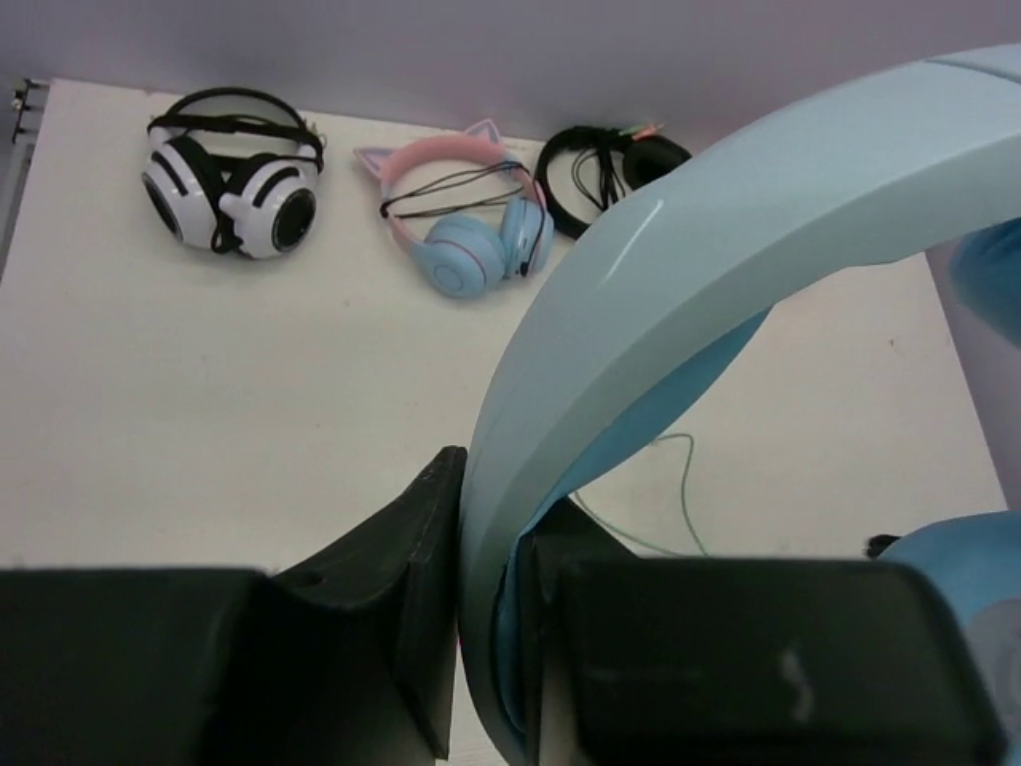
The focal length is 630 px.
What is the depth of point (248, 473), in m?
0.56
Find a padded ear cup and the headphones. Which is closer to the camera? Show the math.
Padded ear cup: at (466, 267), depth: about 60.8 cm
Headphones: at (220, 203), depth: about 53.0 cm
Comparison: 53.0 < 60.8
Closer to the camera: headphones
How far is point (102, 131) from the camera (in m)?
0.63
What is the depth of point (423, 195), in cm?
69.1
